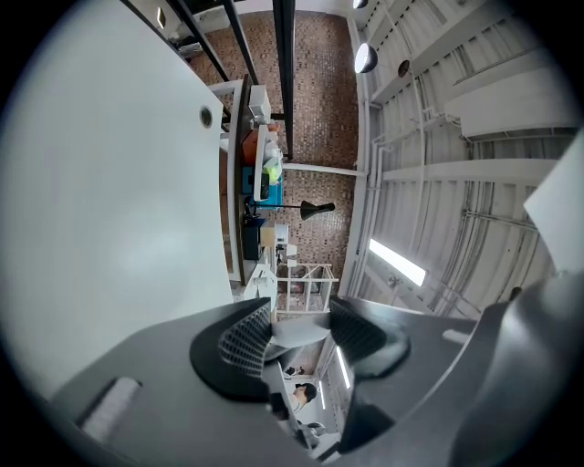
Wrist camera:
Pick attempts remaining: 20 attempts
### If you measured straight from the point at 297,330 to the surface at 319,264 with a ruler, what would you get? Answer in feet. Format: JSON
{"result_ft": 10.4}

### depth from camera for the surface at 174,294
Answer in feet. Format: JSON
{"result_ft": 0.7}

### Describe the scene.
A wide fisheye view, rotated sideways, shows a large white surface beside a room with a brick wall and a white ceiling with exposed beams and pipes. A cluttered shelf or bench holds boxes and colorful items, and a dark lamp and bright ceiling lights are visible. Gripper fingers with dark ridged pads reach in from the bottom, with a dark-haired person in the background.

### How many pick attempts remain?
20 attempts

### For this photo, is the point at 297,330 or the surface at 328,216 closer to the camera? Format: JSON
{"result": "point at 297,330"}

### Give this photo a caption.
A fisheye wrist-camera view, turned on its side, shows a white tabletop in a workshop-like room with brick walls.

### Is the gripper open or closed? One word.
Open

